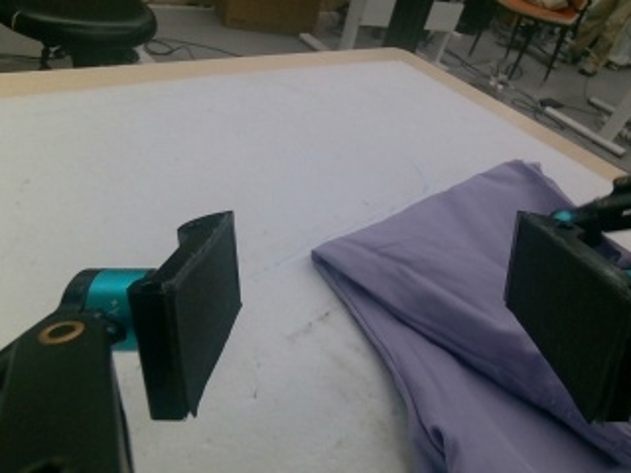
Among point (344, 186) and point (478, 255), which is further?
point (344, 186)

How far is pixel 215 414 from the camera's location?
0.524 feet

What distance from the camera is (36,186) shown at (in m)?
0.23

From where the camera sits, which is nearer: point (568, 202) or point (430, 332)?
point (430, 332)

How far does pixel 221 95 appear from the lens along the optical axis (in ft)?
1.14

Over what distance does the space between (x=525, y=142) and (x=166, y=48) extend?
1899 millimetres

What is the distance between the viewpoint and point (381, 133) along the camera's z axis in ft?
1.20

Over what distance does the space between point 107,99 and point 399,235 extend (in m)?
0.23

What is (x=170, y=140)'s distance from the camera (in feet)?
0.94

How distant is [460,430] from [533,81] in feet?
10.87

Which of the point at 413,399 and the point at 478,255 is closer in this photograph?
the point at 413,399

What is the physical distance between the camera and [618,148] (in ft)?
7.34

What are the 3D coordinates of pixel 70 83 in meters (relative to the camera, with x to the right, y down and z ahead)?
(-0.175, -0.109, 0.312)

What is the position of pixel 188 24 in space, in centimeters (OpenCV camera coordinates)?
(-64.5, -108.2, 220.3)

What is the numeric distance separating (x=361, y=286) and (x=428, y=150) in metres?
0.19

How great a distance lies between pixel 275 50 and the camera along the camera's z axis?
7.320 ft

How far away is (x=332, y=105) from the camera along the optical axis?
38.4cm

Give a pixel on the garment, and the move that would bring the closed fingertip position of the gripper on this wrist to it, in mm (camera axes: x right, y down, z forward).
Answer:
(450, 267), offset (58, 9, 115)
